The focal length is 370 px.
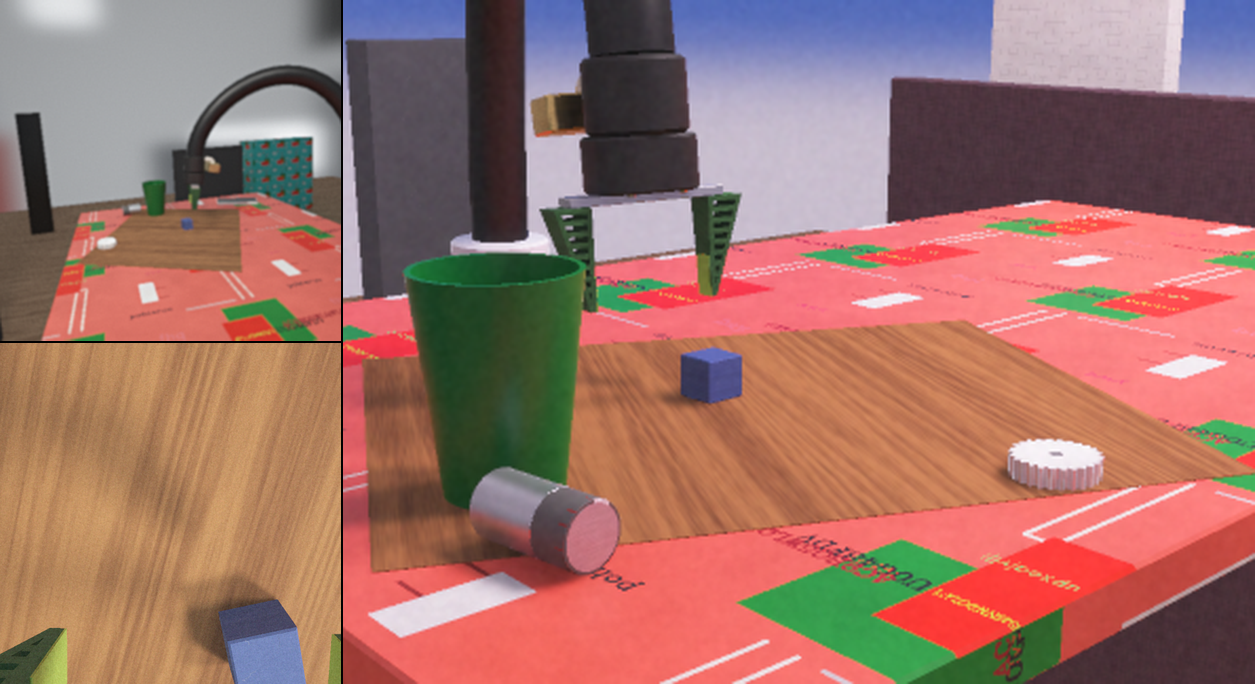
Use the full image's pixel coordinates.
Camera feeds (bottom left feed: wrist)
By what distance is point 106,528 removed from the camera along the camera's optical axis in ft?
0.515

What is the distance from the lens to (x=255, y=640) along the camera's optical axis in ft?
0.455

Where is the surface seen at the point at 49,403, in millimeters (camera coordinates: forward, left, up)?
(147, 47, 43)

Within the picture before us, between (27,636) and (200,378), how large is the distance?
0.433 feet

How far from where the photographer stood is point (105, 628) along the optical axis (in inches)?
6.52

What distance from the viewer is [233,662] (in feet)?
0.460

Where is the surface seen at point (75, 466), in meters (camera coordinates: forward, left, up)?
(0.152, 0.038, 0.019)

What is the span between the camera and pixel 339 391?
0.484 feet

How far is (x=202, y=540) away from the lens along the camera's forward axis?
0.159 m

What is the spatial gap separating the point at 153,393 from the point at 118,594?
0.085 metres

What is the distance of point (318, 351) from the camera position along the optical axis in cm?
14.5

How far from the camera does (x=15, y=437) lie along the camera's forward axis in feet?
0.491
